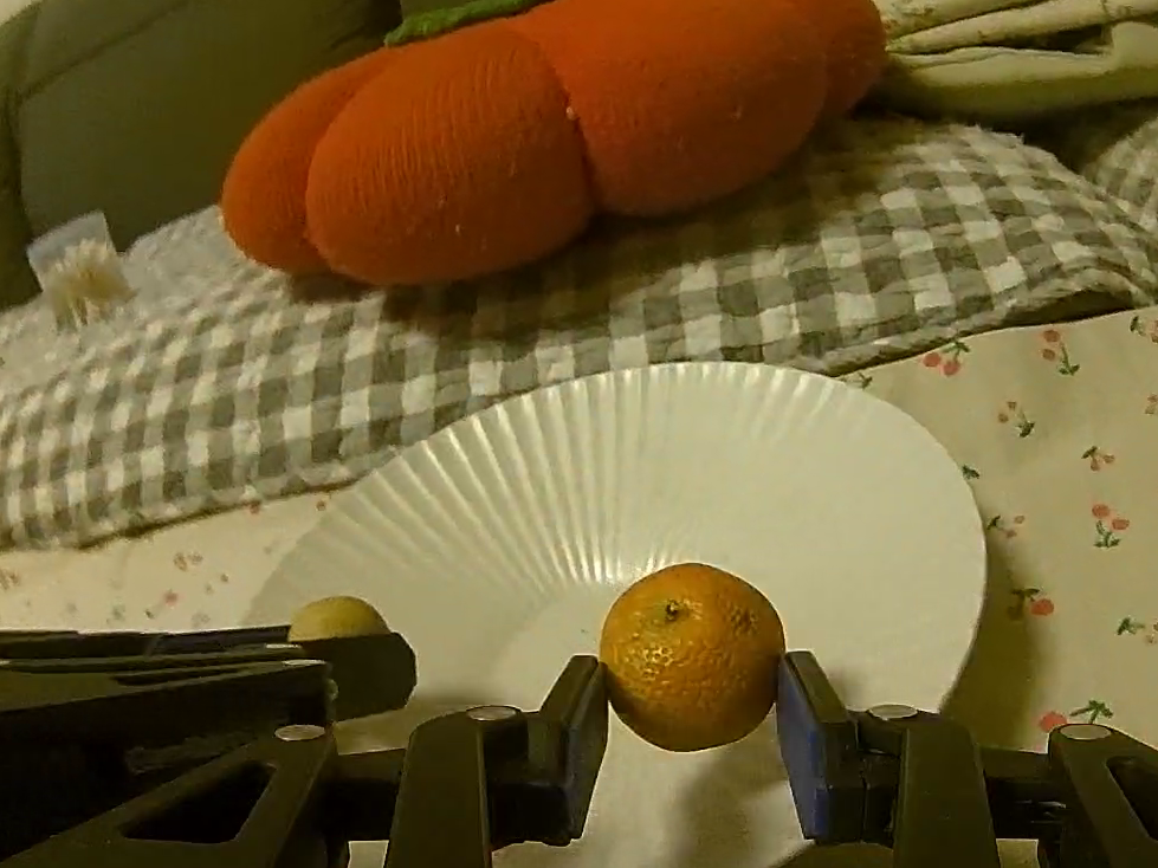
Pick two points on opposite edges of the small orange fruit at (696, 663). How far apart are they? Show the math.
True span ≈ 3.0 cm
Edge pixels: (672, 565), (716, 745)
Apparent span = √((716 − 672)² + (745 − 565)²) = 185 px
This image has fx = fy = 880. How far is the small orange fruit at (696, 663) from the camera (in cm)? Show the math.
Distance = focal length × true span / apparent span = 880 × 3.0 / 185 = 14.3 cm
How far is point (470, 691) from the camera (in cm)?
24.6
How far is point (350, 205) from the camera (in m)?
0.34
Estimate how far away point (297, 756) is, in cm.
8.2
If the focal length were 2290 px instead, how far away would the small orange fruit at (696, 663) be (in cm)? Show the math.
Distance = focal length × true span / apparent span = 2290 × 3.0 / 185 = 37.1 cm
